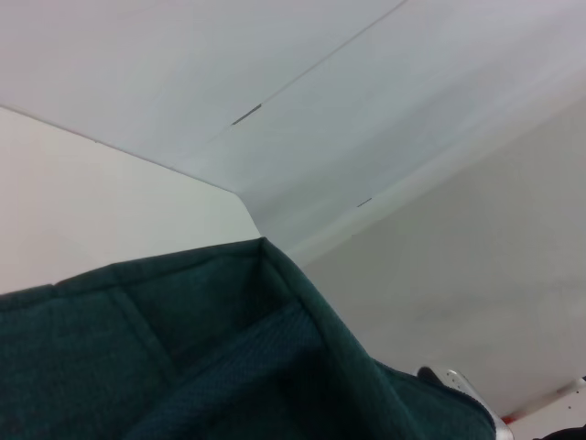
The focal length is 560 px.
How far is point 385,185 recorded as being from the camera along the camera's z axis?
4.196 ft

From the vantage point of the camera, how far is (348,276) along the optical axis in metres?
1.607

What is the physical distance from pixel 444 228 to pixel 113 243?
47.16 inches

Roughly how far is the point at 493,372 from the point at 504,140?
24.58 inches

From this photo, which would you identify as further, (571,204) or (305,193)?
(571,204)

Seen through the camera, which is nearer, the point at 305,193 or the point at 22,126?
the point at 22,126

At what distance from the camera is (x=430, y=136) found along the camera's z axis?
1102mm

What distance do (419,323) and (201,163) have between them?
3.350ft

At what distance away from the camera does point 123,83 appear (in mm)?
505

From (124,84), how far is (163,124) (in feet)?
0.321

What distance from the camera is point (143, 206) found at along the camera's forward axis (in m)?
0.584

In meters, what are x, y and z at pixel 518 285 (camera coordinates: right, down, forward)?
(0.617, 0.168, 1.501)

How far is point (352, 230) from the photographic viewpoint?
1.547 metres

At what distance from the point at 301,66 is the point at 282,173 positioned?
299 millimetres

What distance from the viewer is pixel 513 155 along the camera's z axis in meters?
1.488

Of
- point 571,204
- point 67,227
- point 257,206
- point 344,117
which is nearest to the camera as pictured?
point 67,227

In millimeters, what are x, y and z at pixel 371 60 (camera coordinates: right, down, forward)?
(104, -201, 694)

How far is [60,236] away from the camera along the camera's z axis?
0.429 metres

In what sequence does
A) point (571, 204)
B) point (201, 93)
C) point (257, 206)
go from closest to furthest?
point (201, 93), point (257, 206), point (571, 204)

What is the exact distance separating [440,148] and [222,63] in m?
0.777

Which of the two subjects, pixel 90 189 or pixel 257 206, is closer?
pixel 90 189

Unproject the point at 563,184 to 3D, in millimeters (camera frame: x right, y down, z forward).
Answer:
(717, -98, 1463)

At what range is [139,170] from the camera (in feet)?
2.063
